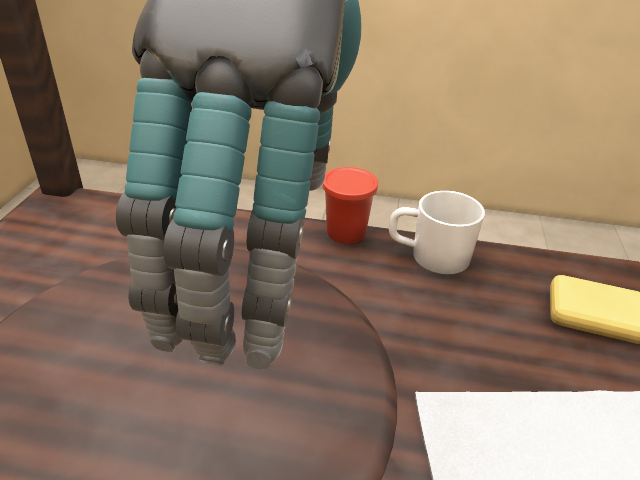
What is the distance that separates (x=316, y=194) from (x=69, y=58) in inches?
46.95

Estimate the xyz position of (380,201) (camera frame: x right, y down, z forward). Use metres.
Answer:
(0.264, -0.168, 2.401)

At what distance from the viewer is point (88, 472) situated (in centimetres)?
29.9

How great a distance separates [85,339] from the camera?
37.7 cm

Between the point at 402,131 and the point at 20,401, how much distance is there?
2054 millimetres

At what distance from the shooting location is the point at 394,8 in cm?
198.0

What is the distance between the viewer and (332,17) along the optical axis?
0.551ft

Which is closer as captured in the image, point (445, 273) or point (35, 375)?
point (35, 375)

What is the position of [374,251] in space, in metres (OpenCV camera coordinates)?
(0.078, 0.016, 0.786)

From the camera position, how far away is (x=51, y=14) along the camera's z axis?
7.312ft

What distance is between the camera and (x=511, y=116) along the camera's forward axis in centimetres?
213.0

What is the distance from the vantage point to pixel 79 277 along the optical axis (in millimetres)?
429

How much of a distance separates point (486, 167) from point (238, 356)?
2.077m

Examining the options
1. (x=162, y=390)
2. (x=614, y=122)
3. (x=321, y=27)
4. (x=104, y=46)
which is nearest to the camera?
(x=321, y=27)

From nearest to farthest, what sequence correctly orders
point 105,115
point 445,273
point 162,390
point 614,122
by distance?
point 162,390 → point 445,273 → point 614,122 → point 105,115

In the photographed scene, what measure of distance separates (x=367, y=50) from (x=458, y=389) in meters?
1.731

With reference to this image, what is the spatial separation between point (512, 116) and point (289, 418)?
6.690 feet

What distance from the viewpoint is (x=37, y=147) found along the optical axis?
826 mm

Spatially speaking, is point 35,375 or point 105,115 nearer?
point 35,375

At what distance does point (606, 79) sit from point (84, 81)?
2.093 metres

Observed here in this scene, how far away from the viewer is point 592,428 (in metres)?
0.555

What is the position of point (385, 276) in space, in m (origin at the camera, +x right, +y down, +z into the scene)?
(0.088, 0.049, 0.742)
